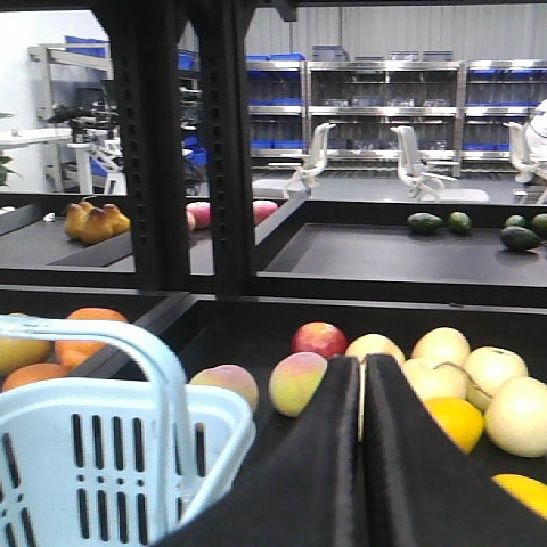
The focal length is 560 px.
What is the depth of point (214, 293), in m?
0.891
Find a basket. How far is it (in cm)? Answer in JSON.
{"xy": [94, 472], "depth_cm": 44.7}
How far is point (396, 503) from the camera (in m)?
0.068
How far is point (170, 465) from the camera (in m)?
0.310
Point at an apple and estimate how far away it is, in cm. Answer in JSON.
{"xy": [236, 378], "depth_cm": 64.3}
